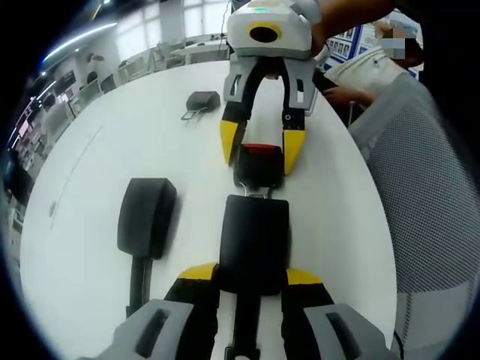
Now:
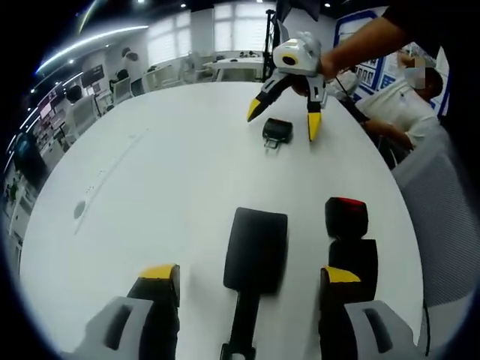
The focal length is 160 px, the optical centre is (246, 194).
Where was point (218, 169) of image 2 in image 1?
[144, 143]
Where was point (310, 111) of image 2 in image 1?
moved
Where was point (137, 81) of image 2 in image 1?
[107, 79]
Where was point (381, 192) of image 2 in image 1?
[329, 145]
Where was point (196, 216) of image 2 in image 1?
[118, 187]
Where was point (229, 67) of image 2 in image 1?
[196, 51]
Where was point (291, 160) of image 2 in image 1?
[214, 122]
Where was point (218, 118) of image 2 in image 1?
[159, 99]
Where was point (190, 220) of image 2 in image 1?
[114, 191]
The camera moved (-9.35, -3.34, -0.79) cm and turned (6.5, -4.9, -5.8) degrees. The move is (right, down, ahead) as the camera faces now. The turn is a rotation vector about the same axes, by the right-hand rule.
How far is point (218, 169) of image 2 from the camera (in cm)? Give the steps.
In image 1: (144, 143)
Lens distortion: too large to triangulate
Estimated depth ≈ 23.4 cm
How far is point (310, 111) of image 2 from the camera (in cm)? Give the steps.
In image 1: it moved, so can't triangulate
Estimated depth ≈ 23.1 cm
